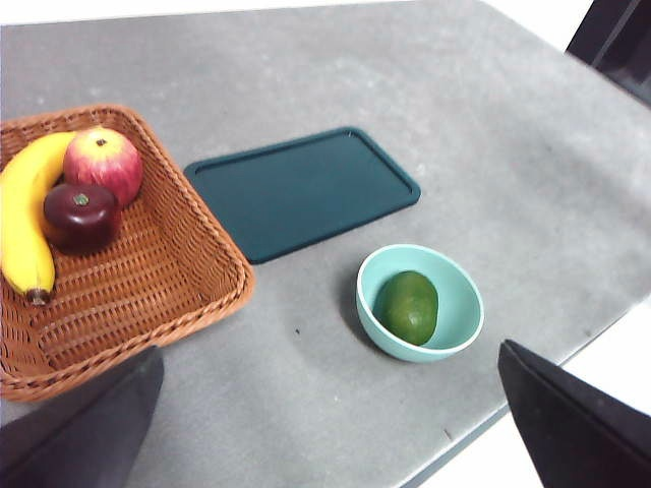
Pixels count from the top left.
> Were the photo printed and hung upside down on a wall, which of the avocado located at x=405, y=309 or the banana located at x=35, y=168 would be seen nearer the floor?
the banana
> Which way does the avocado located at x=405, y=309 slide in the picture if it's pulled toward the banana located at x=35, y=168, left or right?
left
> To pass between the banana located at x=35, y=168 and the avocado located at x=405, y=309 without going around either, which side of the banana located at x=35, y=168 should the fingers skim past, right or left?
right
> Sorting detections by x descending, would the teal bowl located at x=460, y=319 come before or after an object sitting exactly at the image centre?
before
